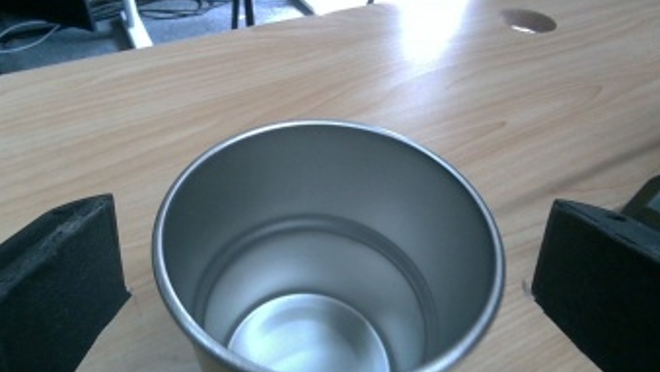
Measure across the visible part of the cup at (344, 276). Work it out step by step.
Physical size ≈ 7.0 cm
Opposite edges: (156, 276), (503, 276)
Apparent size = 503 - 156 = 347 px
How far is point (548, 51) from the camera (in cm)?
33.3
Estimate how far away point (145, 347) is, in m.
0.163
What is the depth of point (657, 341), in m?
0.063
